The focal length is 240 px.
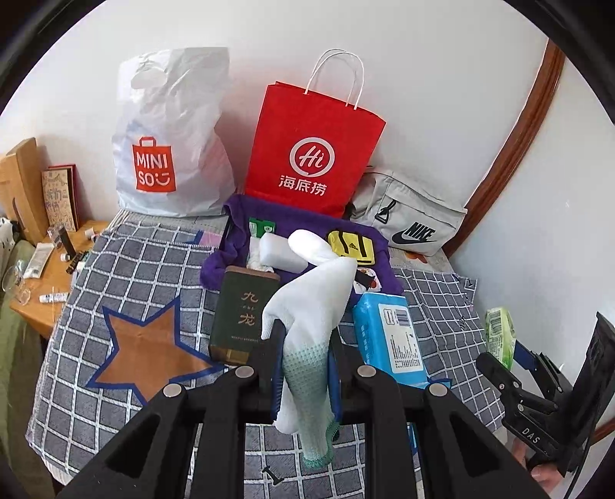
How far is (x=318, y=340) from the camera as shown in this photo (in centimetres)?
10.1

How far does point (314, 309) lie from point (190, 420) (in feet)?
0.24

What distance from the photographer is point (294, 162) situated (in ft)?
1.39

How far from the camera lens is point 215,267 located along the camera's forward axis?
330 millimetres

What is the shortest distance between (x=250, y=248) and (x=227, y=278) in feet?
0.36

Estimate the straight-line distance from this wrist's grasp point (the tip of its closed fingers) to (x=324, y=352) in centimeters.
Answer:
3.3

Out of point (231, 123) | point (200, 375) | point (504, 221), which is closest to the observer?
point (200, 375)

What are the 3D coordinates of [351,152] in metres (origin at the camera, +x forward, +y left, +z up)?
(0.413, -0.092, 0.220)

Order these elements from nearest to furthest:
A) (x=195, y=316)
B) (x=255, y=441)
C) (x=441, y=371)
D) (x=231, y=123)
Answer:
(x=255, y=441) → (x=195, y=316) → (x=441, y=371) → (x=231, y=123)

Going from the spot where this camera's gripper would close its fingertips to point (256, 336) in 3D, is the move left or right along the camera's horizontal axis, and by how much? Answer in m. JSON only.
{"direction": "left", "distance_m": 0.054}

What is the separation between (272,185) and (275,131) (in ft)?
0.39

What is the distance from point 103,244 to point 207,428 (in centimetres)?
43.6

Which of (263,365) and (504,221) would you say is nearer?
(263,365)

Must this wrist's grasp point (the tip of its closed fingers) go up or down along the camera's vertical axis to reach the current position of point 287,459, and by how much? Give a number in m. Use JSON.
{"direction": "down", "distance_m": 0.203}

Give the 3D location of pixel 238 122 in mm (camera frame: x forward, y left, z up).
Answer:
(438, 144, 320)

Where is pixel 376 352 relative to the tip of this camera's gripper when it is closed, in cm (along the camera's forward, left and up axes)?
(17.5, -10.2, -8.6)

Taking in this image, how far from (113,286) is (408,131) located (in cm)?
71.2

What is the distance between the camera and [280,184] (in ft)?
1.51

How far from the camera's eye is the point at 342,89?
40.6 centimetres

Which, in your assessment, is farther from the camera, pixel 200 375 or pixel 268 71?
pixel 268 71

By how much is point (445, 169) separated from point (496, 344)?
608 millimetres

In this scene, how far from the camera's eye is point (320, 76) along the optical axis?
1.248 ft

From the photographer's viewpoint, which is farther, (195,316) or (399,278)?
(399,278)

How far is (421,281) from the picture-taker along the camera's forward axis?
0.54m

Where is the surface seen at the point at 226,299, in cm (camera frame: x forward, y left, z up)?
(28.1, 9.5, -4.1)

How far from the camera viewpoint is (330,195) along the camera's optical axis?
48.6 cm

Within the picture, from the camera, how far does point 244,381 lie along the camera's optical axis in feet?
0.23
